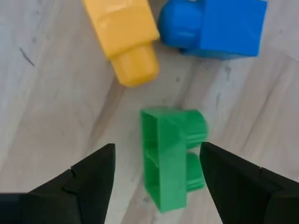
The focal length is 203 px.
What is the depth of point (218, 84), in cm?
15.1
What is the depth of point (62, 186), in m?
0.06
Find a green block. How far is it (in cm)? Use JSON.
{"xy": [169, 155], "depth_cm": 12.2}
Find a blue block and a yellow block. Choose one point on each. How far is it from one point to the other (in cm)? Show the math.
Blue block: at (218, 28), depth ~ 11.2 cm
Yellow block: at (124, 37), depth ~ 10.4 cm
Gap across the image ~ 5.3 cm
Depth gap = 11.2 - 10.4 = 0.8 cm
Total distance = sqrt(gap across the image**2 + depth gap**2) = sqrt(5.3**2 + 0.8**2) = 5.4 cm
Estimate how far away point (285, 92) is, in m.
0.16
